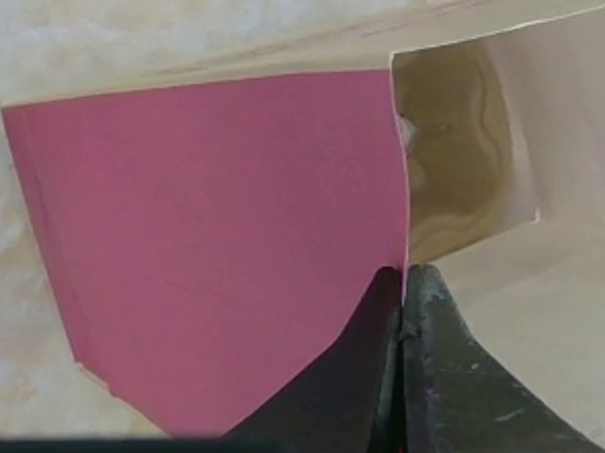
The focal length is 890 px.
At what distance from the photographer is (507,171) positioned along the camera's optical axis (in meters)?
0.422

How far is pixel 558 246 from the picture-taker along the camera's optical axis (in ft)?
1.250

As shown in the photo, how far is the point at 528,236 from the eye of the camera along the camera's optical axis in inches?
15.86

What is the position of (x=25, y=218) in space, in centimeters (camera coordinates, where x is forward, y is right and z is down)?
(40.5, -12.0, -0.4)

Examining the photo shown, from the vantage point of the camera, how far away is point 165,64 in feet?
1.446

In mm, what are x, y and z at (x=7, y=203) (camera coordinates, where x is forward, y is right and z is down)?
(404, -128, -11)

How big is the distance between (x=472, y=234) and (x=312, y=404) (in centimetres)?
34.2

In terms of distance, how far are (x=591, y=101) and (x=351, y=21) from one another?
0.157 meters

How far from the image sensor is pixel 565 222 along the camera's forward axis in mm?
402

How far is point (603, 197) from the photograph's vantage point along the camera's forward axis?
14.76 inches

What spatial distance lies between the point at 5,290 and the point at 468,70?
23.0cm

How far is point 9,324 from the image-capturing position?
1.283ft

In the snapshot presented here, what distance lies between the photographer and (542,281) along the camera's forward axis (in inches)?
13.90

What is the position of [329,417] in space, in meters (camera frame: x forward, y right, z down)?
(0.086, 0.003, 0.018)

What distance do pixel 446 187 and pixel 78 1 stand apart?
199mm

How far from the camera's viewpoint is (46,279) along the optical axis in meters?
0.400
